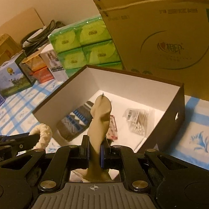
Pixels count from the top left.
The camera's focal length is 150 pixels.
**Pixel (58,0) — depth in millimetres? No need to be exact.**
About 1231 mm.

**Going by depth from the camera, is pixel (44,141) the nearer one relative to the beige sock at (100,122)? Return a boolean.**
False

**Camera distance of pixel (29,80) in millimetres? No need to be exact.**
About 899 mm.

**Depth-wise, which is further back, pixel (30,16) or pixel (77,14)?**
Pixel (30,16).

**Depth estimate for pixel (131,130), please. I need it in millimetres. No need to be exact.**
About 406 mm.

